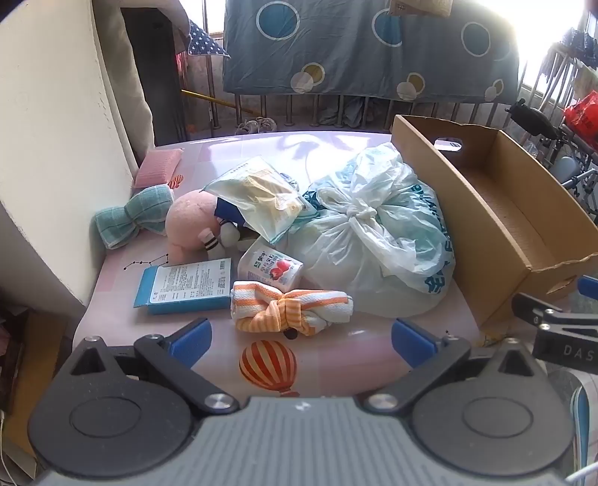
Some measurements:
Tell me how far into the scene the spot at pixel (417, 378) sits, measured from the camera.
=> 0.07 m
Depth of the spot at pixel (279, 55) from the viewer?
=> 1.14 m
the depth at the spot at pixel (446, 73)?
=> 1.14 m
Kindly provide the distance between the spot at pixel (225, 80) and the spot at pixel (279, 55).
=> 0.31 m
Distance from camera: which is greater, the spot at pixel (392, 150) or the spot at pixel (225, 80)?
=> The spot at pixel (225, 80)
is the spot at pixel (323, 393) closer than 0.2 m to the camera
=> No
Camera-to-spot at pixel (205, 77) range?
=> 1.28 m
